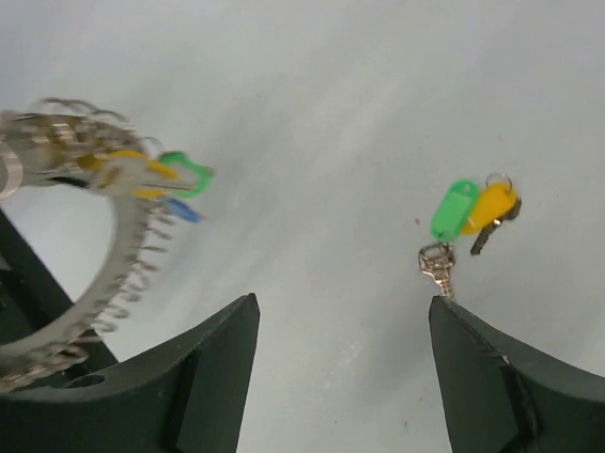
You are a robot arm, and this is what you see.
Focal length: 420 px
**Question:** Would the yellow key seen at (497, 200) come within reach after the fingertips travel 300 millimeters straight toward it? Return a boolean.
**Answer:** true

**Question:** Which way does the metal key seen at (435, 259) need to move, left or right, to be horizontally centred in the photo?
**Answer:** left

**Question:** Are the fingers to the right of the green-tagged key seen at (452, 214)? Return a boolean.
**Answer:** false

